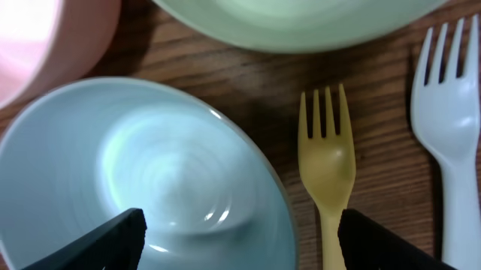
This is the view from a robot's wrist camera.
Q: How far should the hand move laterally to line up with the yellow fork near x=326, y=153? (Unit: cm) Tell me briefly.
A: 4.1 cm right, approximately.
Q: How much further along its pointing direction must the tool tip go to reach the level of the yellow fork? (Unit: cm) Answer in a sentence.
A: I'd say 2.7 cm.
